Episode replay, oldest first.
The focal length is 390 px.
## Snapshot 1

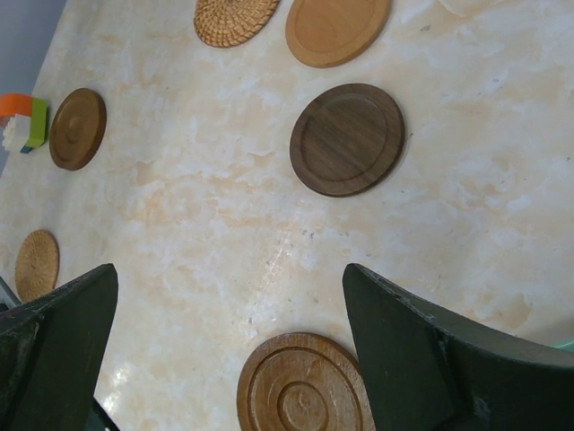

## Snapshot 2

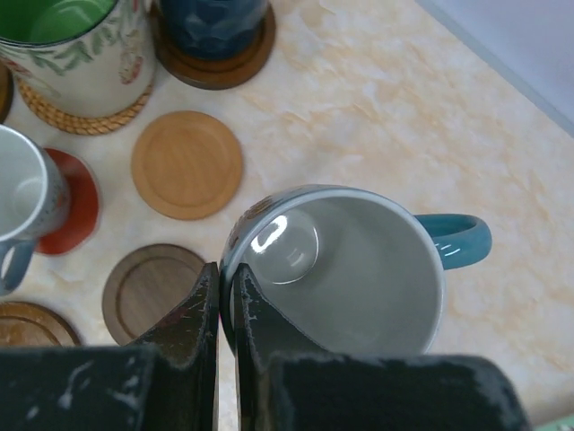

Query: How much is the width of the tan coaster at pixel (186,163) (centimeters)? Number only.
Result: 9.0
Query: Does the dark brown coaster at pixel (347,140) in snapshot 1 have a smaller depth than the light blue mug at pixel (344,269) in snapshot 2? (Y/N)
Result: N
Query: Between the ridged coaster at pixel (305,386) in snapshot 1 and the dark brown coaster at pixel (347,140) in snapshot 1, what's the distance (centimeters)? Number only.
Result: 18.7
